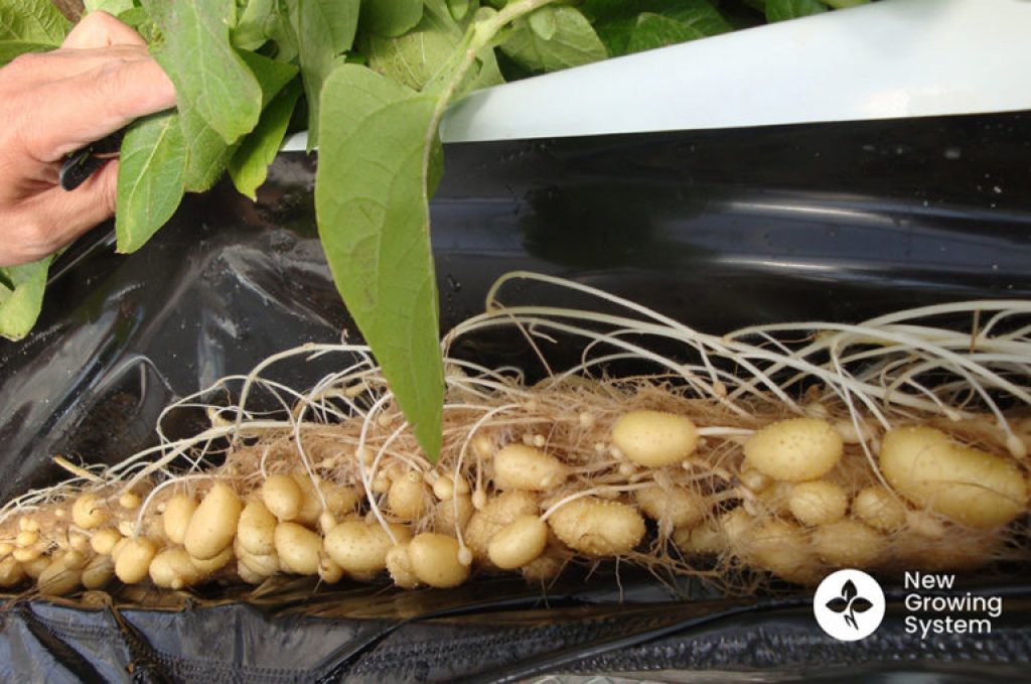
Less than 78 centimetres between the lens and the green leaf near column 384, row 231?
Yes
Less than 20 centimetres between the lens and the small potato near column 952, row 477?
No
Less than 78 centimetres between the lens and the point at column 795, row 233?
Yes
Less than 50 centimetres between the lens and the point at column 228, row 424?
No
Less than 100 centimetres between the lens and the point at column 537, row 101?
Yes
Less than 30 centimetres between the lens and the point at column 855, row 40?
No
